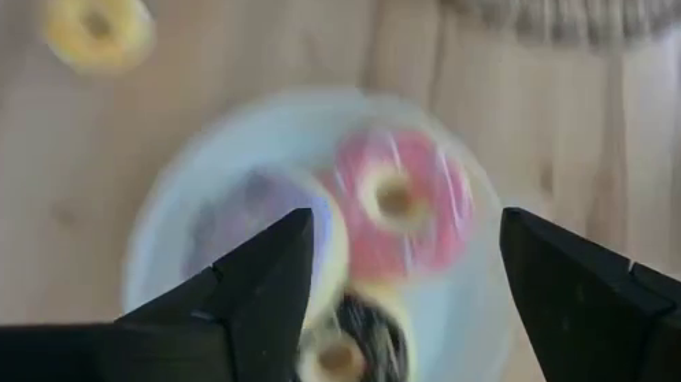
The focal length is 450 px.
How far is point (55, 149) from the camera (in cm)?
22.6
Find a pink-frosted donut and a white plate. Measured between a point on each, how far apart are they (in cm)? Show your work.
Pink-frosted donut: pixel (396, 181), depth ≈ 22.8 cm
White plate: pixel (284, 132), depth ≈ 23.5 cm
Gap across the image ≈ 6.4 cm
Depth gap = 23.5 − 22.8 = 0.7 cm
Straight-line distance = √(gap across the image² + depth gap²) = √(6.4² + 0.7²) = 6.4 cm
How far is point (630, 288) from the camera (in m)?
0.07
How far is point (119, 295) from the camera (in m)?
0.22
